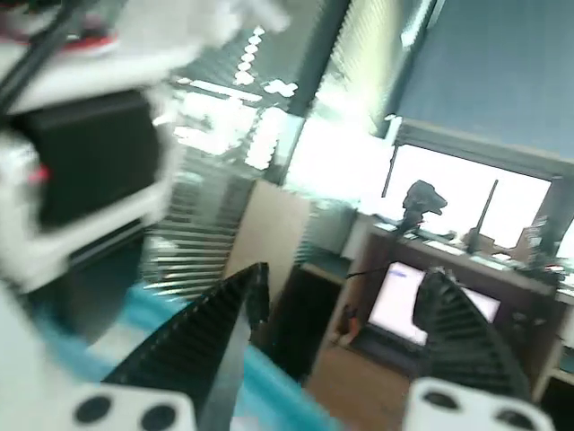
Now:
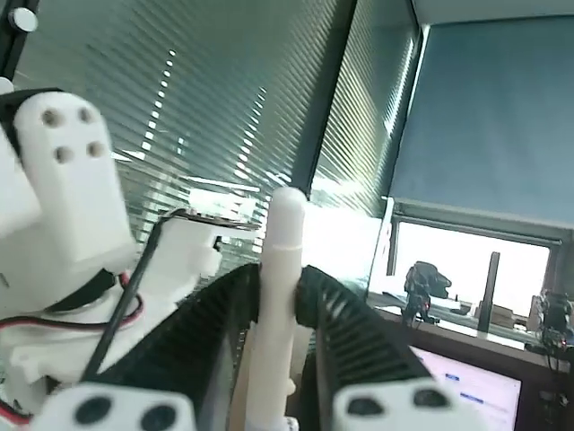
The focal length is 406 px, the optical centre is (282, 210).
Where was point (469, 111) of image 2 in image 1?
[493, 29]
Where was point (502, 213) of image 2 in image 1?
[508, 143]
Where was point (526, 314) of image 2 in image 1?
[513, 245]
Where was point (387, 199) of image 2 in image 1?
[392, 119]
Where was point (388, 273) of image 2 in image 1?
[383, 195]
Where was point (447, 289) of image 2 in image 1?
[442, 209]
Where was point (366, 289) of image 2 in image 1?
[355, 210]
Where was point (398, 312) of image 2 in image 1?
[390, 229]
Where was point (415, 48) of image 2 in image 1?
out of view
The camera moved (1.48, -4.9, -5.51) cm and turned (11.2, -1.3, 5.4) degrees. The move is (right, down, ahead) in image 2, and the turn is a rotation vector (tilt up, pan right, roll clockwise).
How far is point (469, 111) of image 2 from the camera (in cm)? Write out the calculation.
Same point in image 1: (493, 29)
Lens distortion: small
Without the rotation = (493, 29) rotated by (-11.2, 1.3, -5.4) degrees = (477, 98)
Disparity in y = 98 − 111 = -13 px
Pixels from centre = 98 − 210 = -112 px
Depth = (focal length × move down − pixels from centre × move ahead) / disparity = (406 × (-4.9) − (-112) × (-5.51)) / (-13) = (-1989.4 − 617.12) / (-13) = -2606.52 / (-13) = 200.5 cm
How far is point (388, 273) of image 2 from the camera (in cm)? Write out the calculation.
Same point in image 1: (383, 195)
Lens distortion: small
Without the rotation = (383, 195) rotated by (-11.2, 1.3, -5.4) degrees = (396, 265)
Disparity in x = 396 − 388 = 8 px, too small to triangulate
Estimated depth ≈ 211.6 cm
